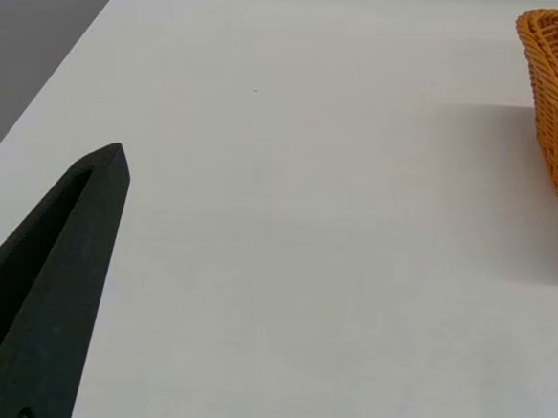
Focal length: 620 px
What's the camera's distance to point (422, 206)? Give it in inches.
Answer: 16.5 inches.
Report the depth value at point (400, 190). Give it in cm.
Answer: 43.0 centimetres.
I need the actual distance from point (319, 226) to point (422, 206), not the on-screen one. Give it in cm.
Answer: 7.5 centimetres.
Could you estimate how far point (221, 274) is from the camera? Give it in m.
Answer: 0.370 metres.
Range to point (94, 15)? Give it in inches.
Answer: 29.8 inches.
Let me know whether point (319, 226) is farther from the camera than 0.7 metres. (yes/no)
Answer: No.
